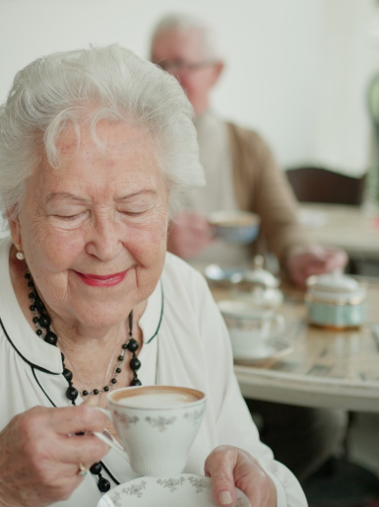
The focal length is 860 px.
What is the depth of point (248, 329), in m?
1.757
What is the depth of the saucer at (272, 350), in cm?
177.9
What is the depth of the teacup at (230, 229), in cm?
225.8
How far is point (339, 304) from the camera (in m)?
2.002
